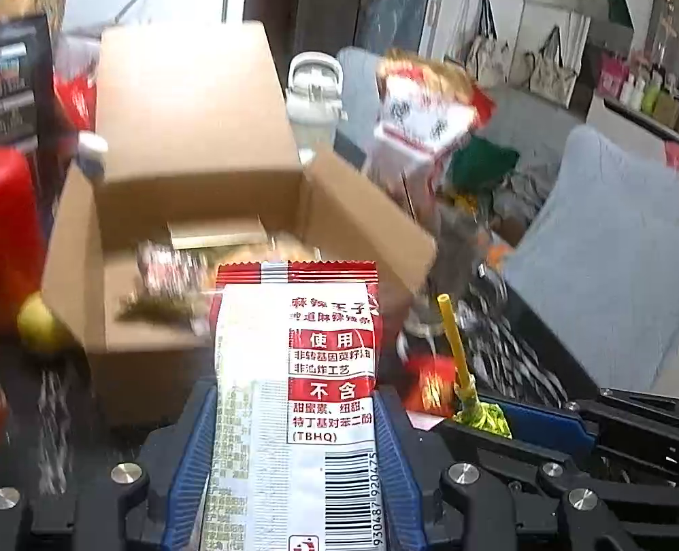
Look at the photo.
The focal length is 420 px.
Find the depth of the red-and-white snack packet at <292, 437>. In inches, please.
~4.2 inches

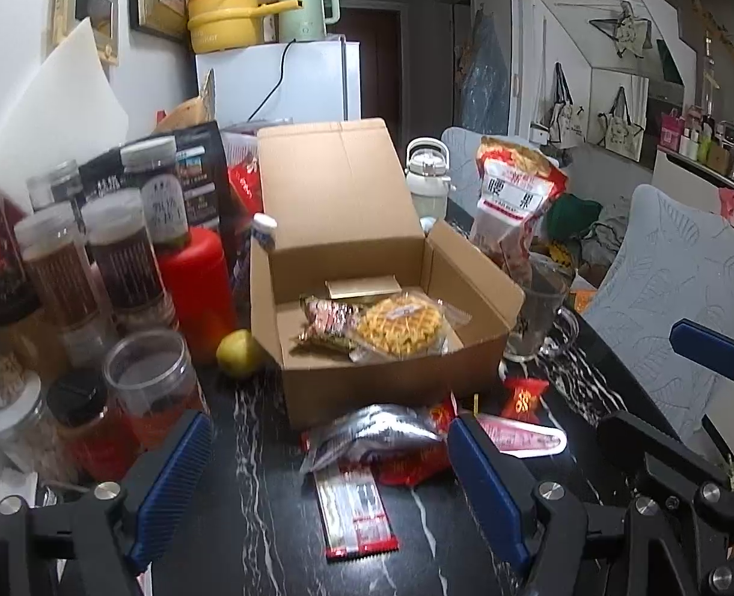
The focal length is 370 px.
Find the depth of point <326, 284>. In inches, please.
~20.2 inches

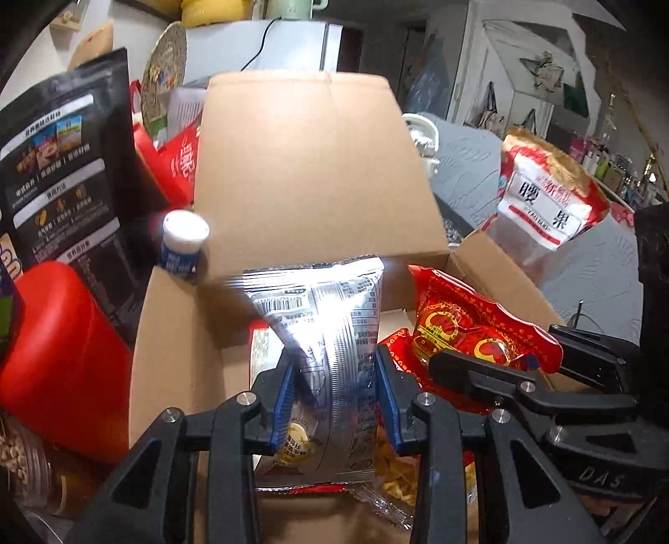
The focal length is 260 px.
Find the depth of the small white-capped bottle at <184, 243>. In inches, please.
~5.6 inches

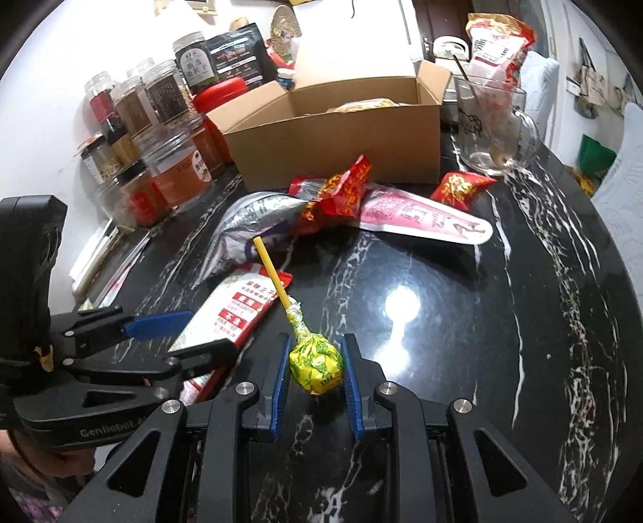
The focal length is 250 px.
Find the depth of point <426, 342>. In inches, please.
~5.3 inches

